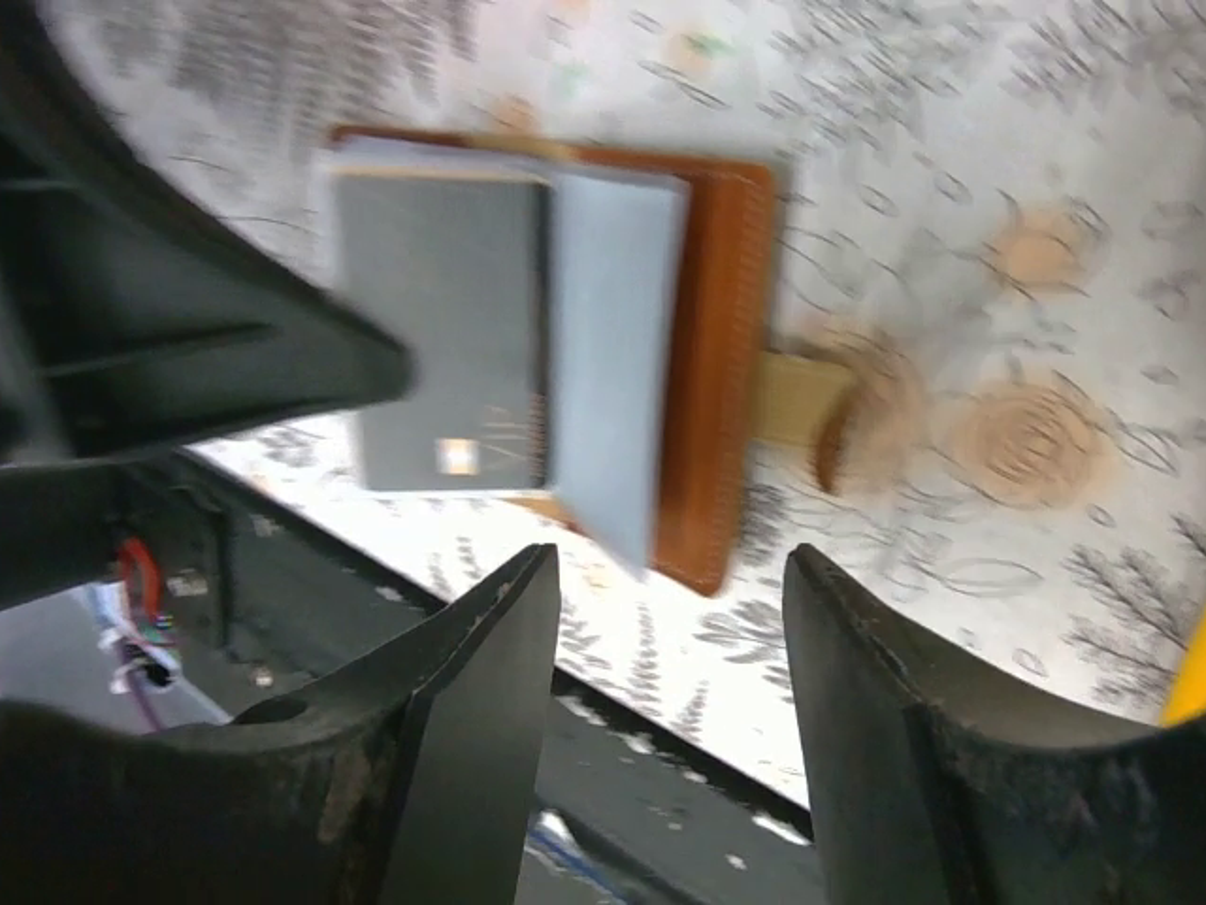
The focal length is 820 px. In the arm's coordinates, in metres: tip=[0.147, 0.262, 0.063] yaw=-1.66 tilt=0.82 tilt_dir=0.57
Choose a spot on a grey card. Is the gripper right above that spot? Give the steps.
Grey card: at (441, 330)
Where the gripper would land: (806, 483)
Offset right in the picture ~ -0.097 m
Offset up in the picture ~ 0.034 m
Picture right, in the arm's axes = (cos(yaw), sin(yaw)) = (cos(-1.66), sin(-1.66)) = (-0.089, -0.996)
Picture up, in the arm's axes = (-sin(yaw), cos(yaw)) = (0.996, -0.089)
Move = offset right * picture right + offset up * picture up = -0.097 * (-0.089, -0.996) + 0.034 * (0.996, -0.089) = (0.042, 0.094) m
Goal = tip + move = (0.147, 0.262) + (0.042, 0.094) = (0.189, 0.356) m
Distance to move = sqrt(0.042**2 + 0.094**2) = 0.103 m
Lined up (within 0.02 m)? 0.103 >= 0.02, so no
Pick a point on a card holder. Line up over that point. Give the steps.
Card holder: at (724, 359)
Where the gripper would land: (806, 483)
Offset right in the picture ~ -0.018 m
Offset up in the picture ~ 0.030 m
Picture right, in the arm's axes = (cos(yaw), sin(yaw)) = (cos(-1.66), sin(-1.66)) = (-0.089, -0.996)
Picture up, in the arm's axes = (-sin(yaw), cos(yaw)) = (0.996, -0.089)
Move = offset right * picture right + offset up * picture up = -0.018 * (-0.089, -0.996) + 0.030 * (0.996, -0.089) = (0.031, 0.015) m
Goal = tip + move = (0.147, 0.262) + (0.031, 0.015) = (0.178, 0.277) m
Distance to move = sqrt(0.031**2 + 0.015**2) = 0.034 m
Already lined up (within 0.02 m)? 0.034 >= 0.02, so no
